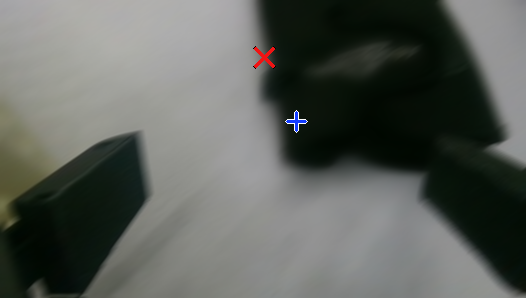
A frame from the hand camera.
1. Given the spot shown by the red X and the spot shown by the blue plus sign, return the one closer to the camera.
the spot shown by the blue plus sign
